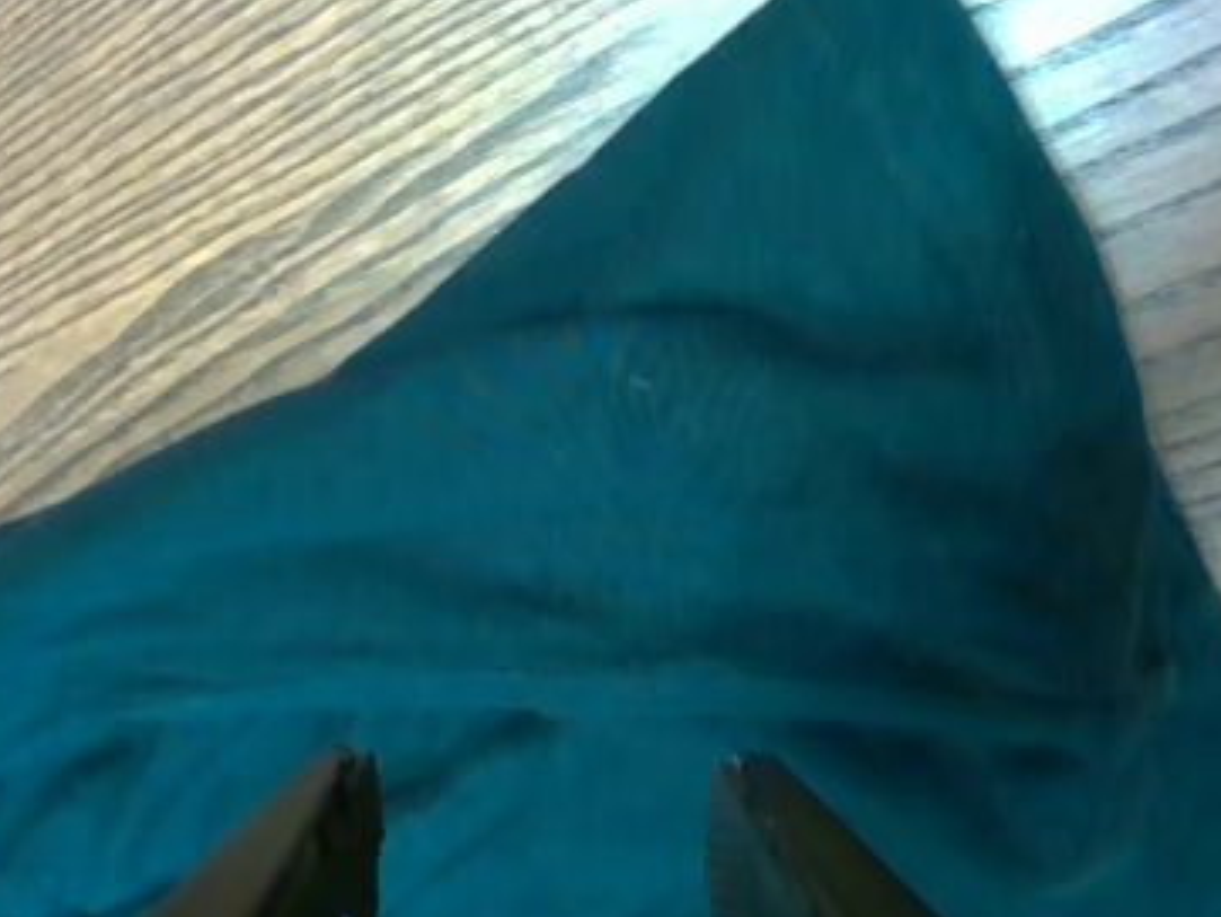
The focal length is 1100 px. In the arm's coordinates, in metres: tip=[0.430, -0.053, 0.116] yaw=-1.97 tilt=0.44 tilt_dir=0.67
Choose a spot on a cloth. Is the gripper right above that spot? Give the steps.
Cloth: pixel (718, 499)
Spot straight below the gripper: (783, 470)
Gap right in the image ≈ -0.011 m
Gap up in the image ≈ -0.007 m
Image right, in the arm's axes = (cos(yaw), sin(yaw)) = (cos(-1.97), sin(-1.97)) = (-0.389, -0.921)
Image up, in the arm's axes = (-sin(yaw), cos(yaw)) = (0.921, -0.389)
Move = gap right * image right + gap up * image up = -0.011 * (-0.389, -0.921) + (-0.007) * (0.921, -0.389) = (-0.002, 0.013) m
New position = tip + move = (0.430, -0.053) + (-0.002, 0.013) = (0.428, -0.040) m
Distance to move = sqrt((-0.002)^2 + 0.013^2) = 0.013 m
Lined up (within 0.02 m)? 0.013 < 0.02, so yes
